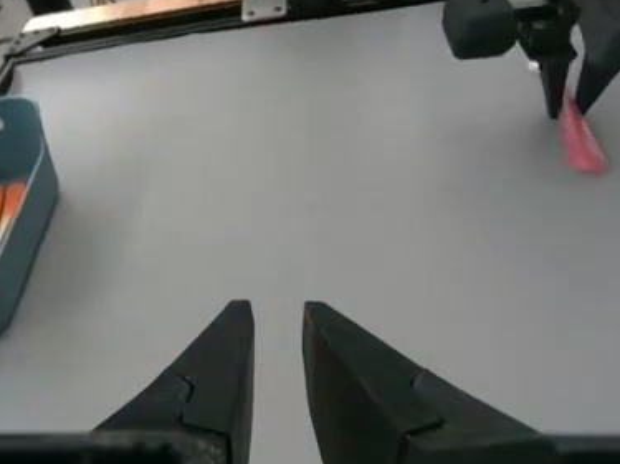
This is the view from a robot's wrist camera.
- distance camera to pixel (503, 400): 28.7 cm
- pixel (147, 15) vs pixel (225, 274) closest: pixel (225, 274)
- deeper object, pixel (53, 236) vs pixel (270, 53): pixel (270, 53)
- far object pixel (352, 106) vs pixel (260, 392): pixel (352, 106)
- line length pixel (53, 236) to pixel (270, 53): 29.3 cm
